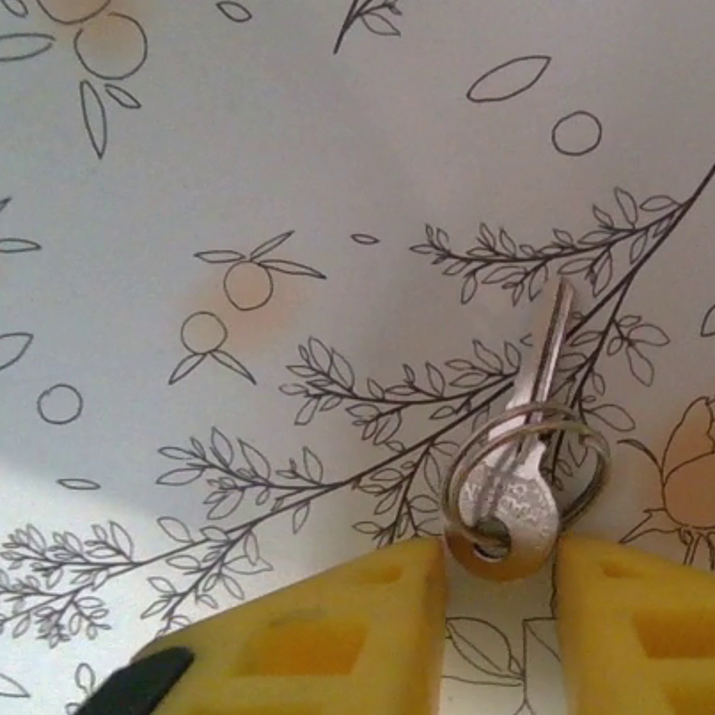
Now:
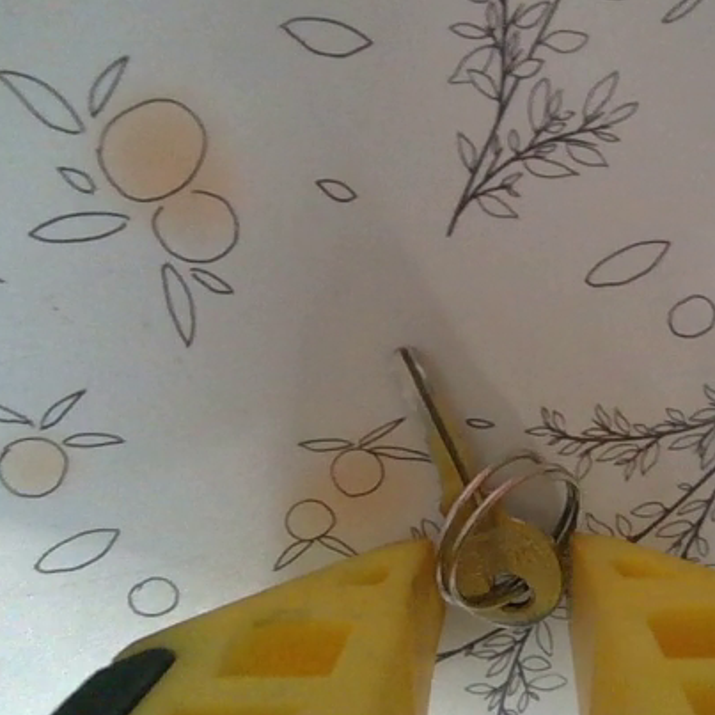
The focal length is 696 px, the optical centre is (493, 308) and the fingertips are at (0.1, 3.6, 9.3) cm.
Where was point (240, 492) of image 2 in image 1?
[140, 301]
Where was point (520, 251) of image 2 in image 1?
[403, 67]
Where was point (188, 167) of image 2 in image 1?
out of view
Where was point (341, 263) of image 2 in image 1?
[237, 80]
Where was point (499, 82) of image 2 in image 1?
out of view
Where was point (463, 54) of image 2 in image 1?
out of view
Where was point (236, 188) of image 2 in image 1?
[147, 11]
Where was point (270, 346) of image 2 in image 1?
[172, 159]
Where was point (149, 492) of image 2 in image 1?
[60, 298]
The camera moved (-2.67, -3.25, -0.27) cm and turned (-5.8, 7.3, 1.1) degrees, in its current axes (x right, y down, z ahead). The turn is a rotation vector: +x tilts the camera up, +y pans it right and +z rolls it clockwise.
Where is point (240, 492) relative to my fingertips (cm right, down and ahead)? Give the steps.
Same point in image 1: (140, 301)
Lens distortion: small
Without the rotation = (140, 301) rotated by (5.8, -7.3, -1.1) degrees = (17, 235)
Parallax in y = 235 - 492 = -257 px
Pixels from centre = 235 - 308 = -73 px
Depth = (focal length · move down - pixels from centre · move ahead) / parallax = (696 · (-3.25) - (-73) · (-0.27)) / (-257) = (-2262 - 19.71) / (-257) = -2281.71 / (-257) = 8.9 cm
Right of the camera = (x - centre x) · depth / focal length = (240 - 493) · 8.9 / 696 = -3.2 cm
Down from the camera = (y - centre y) · depth / focal length = (492 - 308) · 8.9 / 696 = 2.4 cm
Offset = (right, down, depth) - fingertips = (-3.2, 2.4, 8.9) - (0.1, 3.6, 9.3) = (-3.3, -1.2, -0.4) cm
If I closed now, would that point be between the fingertips? maybe
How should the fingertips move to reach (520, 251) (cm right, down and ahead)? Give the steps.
Same point in image 1: (403, 67)
Lens distortion: small
Without the rotation = (403, 67) rotated by (5.8, -7.3, -1.1) degrees = (299, -20)
Parallax in y = -20 - 251 = -271 px
Pixels from centre = -20 - 308 = -328 px
Depth = (focal length · move down - pixels from centre · move ahead) / parallax = (696 · (-3.25) - (-328) · (-0.27)) / (-271) = (-2262 - 88.56) / (-271) = -2350.56 / (-271) = 8.7 cm
Right of the camera = (x - centre x) · depth / focal length = (520 - 493) · 8.7 / 696 = 0.3 cm
Down from the camera = (y - centre y) · depth / focal length = (251 - 308) · 8.7 / 696 = -0.7 cm
Offset = (right, down, depth) - fingertips = (0.3, -0.7, 8.7) - (0.1, 3.6, 9.3) = (0.2, -4.3, -0.6) cm
If I closed now, would that point be between the fingertips? no
